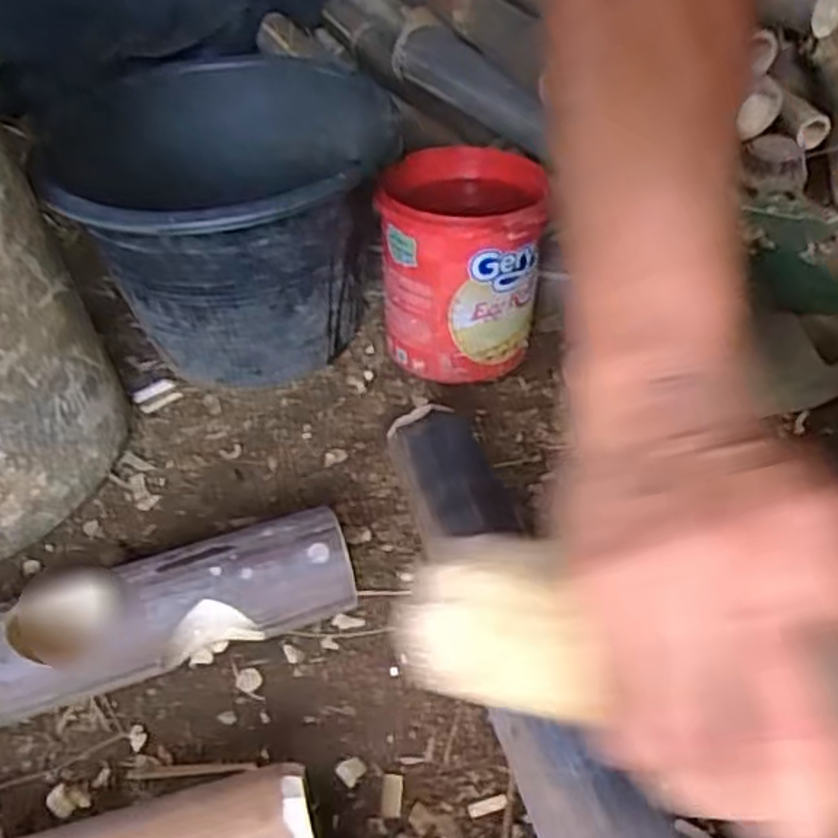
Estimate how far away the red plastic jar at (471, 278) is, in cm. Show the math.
Edge pixels: (461, 145), (461, 383)
Real span ≈ 20.7 cm
Span in pixels = 383 - 145 = 238 px
Focal length ≈ 830 px
Distance = focal length * real span / span in pixels = 830 * 20.7 / 238 = 72.2 cm
